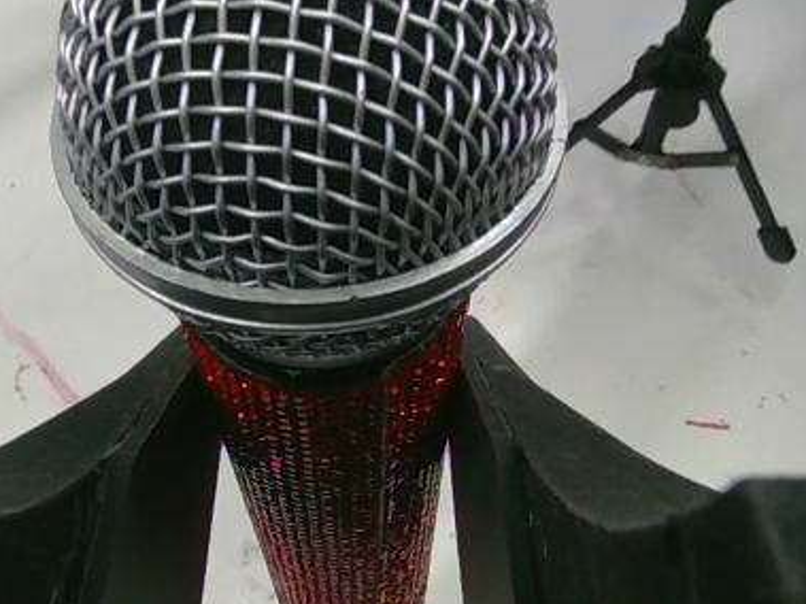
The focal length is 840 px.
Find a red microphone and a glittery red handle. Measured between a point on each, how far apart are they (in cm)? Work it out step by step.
Red microphone: at (311, 120), depth: about 6.9 cm
Glittery red handle: at (339, 464), depth: about 11.3 cm
Difference across the image: about 4.1 cm
Depth difference = 11.3 - 6.9 = 4.4 cm
Straight-line distance = sqrt(difference across the image^2 + depth difference^2) = sqrt(4.1^2 + 4.4^2) = 6.0 cm
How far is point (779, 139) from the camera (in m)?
0.563
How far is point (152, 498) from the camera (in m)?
0.094
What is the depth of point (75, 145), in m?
0.077
